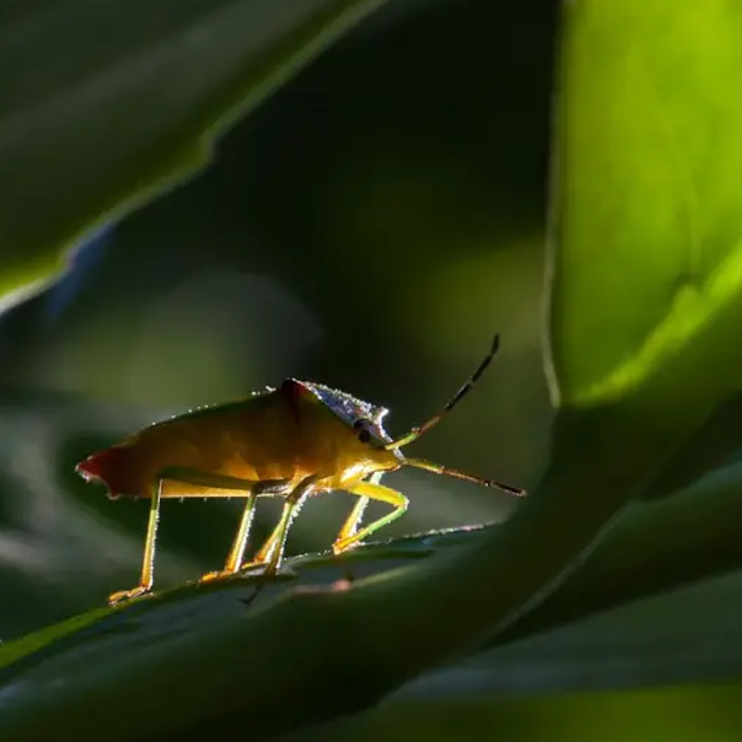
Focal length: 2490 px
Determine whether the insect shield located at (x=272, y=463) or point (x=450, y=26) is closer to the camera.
the insect shield located at (x=272, y=463)
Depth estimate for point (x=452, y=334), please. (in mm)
116mm
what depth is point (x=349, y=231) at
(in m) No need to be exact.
0.12m
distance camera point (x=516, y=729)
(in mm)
95mm
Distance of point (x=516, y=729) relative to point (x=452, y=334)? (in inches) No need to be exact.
1in
